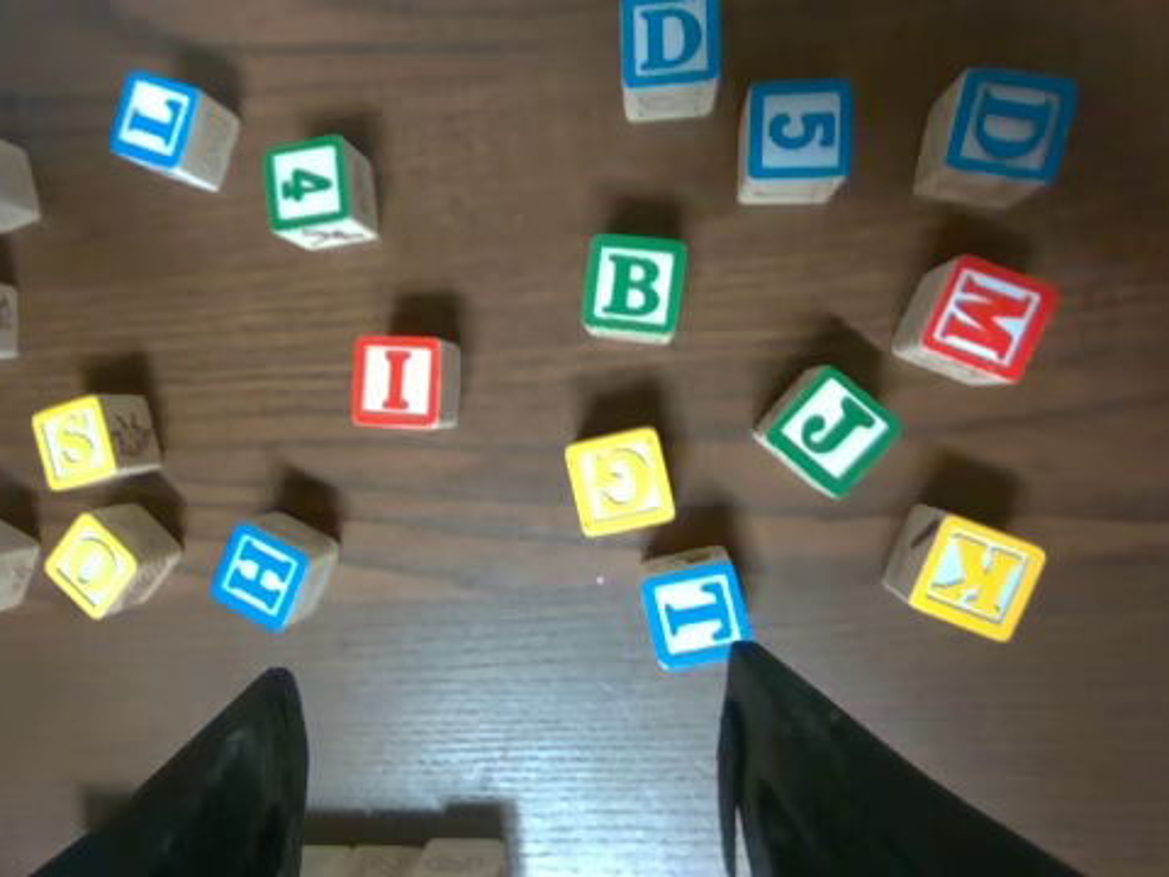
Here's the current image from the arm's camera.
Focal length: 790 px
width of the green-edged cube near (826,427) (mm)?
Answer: 33
